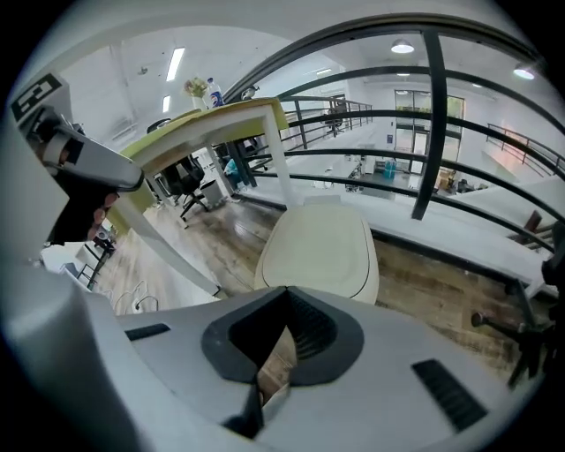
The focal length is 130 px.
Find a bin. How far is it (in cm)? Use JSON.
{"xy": [322, 248], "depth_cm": 23.6}
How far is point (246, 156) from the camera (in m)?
1.286
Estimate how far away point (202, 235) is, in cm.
114.9
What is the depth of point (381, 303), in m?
0.422
